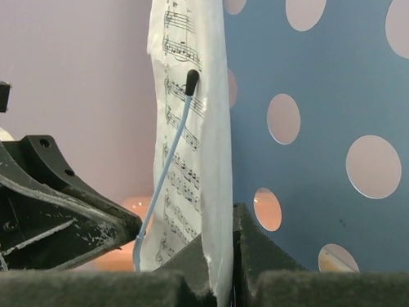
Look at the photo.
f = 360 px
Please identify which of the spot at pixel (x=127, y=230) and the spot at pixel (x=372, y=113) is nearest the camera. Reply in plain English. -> The closer one is the spot at pixel (x=372, y=113).
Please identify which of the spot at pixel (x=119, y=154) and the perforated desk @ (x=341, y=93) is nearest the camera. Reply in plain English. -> The closer one is the perforated desk @ (x=341, y=93).
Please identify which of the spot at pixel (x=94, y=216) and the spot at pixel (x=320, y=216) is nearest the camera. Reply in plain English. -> The closer one is the spot at pixel (x=320, y=216).
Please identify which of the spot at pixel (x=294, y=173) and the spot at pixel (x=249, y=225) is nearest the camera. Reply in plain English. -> The closer one is the spot at pixel (x=249, y=225).
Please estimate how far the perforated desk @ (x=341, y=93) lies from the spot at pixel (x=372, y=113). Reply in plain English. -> My estimate is 1.3 cm.
